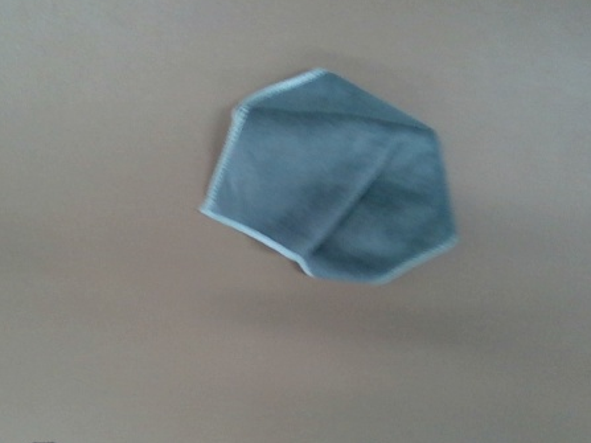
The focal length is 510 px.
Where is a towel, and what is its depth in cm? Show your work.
Location: (329, 196)
Edges: (231, 121), (448, 247)
Apparent size = sqrt((448 - 231)^2 + (247 - 121)^2) = 251 px
Actual size: about 21.9 cm
Depth = focal length * actual size / apparent size = 510 * 21.9 / 251 = 44.5 cm
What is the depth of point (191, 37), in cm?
39.4
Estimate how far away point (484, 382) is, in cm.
50.1
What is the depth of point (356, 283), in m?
0.465
